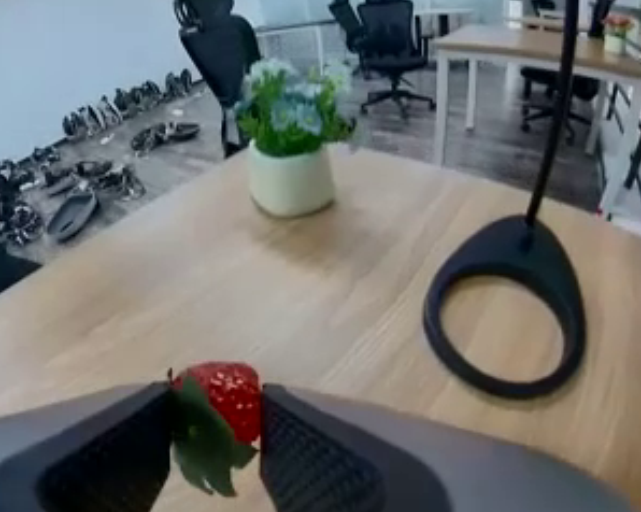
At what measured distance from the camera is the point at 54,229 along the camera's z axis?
1758 mm

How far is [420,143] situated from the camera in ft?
7.586

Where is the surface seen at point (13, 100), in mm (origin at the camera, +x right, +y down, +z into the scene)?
(-3925, -2103, 2707)

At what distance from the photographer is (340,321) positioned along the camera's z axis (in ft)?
0.970

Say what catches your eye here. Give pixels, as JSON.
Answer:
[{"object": "strawberry", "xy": [224, 394]}]

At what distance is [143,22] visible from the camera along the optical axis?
12.049 feet

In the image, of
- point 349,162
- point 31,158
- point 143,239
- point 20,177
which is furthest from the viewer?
point 31,158

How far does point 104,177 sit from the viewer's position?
222.5 centimetres

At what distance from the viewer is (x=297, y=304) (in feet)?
1.022

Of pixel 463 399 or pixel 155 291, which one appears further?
pixel 155 291

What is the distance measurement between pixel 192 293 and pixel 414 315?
21.8 centimetres

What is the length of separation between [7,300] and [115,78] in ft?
16.556

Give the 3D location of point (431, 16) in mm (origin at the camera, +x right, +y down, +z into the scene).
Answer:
(1651, -3066, 3761)

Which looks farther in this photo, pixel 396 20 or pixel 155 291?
pixel 396 20

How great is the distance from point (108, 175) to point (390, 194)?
2655 millimetres

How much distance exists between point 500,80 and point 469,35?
240.1 centimetres

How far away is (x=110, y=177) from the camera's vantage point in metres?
2.211

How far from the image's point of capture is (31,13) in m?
2.436
